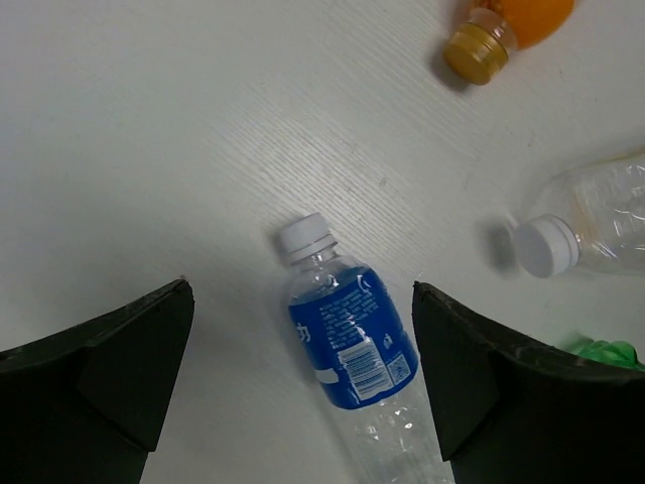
Q: If you cut the photo in half but wanted to keep the orange bottle @ <500, 27>, which half would you keep, left or right? Answer in JSON.
A: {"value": "right"}
Q: Tearing strips off a print of this image starting at its top, which of the orange bottle @ <500, 27> or the white cap @ <545, 244> is torn away first? Answer in JSON.
A: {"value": "the orange bottle"}
Q: From the camera's view, is it false that the orange bottle @ <500, 27> is to the left of the gripper? Answer in JSON.
A: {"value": "yes"}
